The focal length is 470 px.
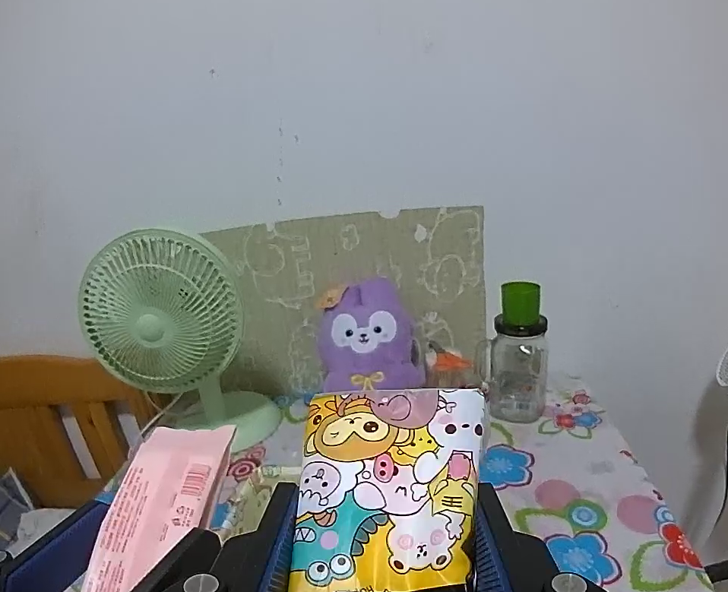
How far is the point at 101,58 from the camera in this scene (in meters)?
0.651

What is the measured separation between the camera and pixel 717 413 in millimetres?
732

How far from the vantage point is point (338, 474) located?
0.355 ft

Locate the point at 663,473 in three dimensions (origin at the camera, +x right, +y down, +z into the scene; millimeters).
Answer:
(625, 345, 777)

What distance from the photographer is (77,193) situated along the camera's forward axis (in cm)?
71.6

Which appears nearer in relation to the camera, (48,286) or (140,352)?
(140,352)

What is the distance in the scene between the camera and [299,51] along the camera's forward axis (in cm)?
64.2

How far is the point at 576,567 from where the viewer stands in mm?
348

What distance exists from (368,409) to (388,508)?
0.029 m

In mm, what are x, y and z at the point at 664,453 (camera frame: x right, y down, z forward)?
(609, 294, 765)

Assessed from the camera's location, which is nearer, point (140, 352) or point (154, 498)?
point (154, 498)

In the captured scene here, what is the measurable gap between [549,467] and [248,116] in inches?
25.59

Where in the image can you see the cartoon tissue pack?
(388, 504)

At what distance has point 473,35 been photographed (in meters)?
0.617

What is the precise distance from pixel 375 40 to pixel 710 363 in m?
0.814

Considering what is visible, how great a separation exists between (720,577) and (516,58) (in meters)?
1.424

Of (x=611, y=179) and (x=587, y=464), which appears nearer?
(x=587, y=464)

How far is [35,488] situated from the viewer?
2.844 ft
